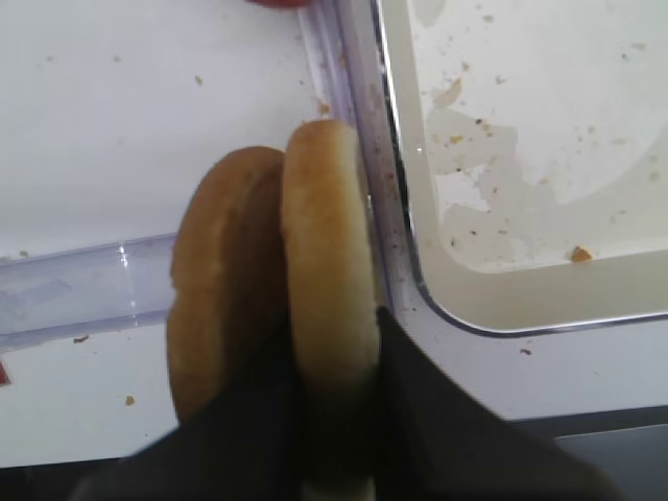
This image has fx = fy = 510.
From this vantage point, how far off is the point at (104, 253)? Measure in millimetres. Leave out the unit.
193
Distance of the bun halves at (326, 262) from the lens? Measure in millimetres. Leave out the unit.
84
Can you measure the bun halves at (326, 262) to the point at (5, 320)? Measure in millimetres. Leave out the unit.
184
Is the point at (120, 323) out past 500 mm from the camera? Answer yes or no.
No.
Which is the closer of the two, the point at (483, 158) or the point at (481, 354)?
point at (483, 158)
What's the distance to the point at (385, 239) from the camera position? Measure in millimetres. Leave out the unit.
182
Judging by depth only, is the point at (5, 320) nearer to the viewer than the point at (288, 127)? Answer yes or no.
No.
Can you estimate how far the point at (120, 323) is from the point at (104, 253)? Measure in millimetres. Leave out the unit.
31
